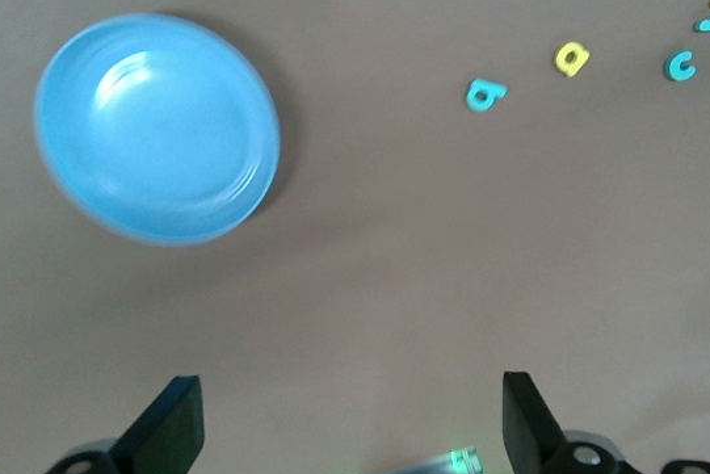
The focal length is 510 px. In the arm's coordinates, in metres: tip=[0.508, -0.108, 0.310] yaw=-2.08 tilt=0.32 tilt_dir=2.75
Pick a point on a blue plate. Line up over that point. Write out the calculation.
Blue plate: pixel (156, 122)
Spot straight below the gripper: (360, 121)
Offset right in the picture ≈ -0.179 m
Offset up in the picture ≈ 0.007 m
Picture right, in the arm's axes = (cos(yaw), sin(yaw)) = (cos(-2.08), sin(-2.08)) = (-0.487, -0.873)
Picture up, in the arm's axes = (-sin(yaw), cos(yaw)) = (0.873, -0.487)
Move = offset right × picture right + offset up × picture up = -0.179 × (-0.487, -0.873) + 0.007 × (0.873, -0.487) = (0.093, 0.153) m
Goal = tip + move = (0.508, -0.108) + (0.093, 0.153) = (0.601, 0.045) m
Distance to move = √(0.093² + 0.153²) = 0.179 m
Already lined up (within 0.02 m)? 0.179 ≥ 0.02, so no
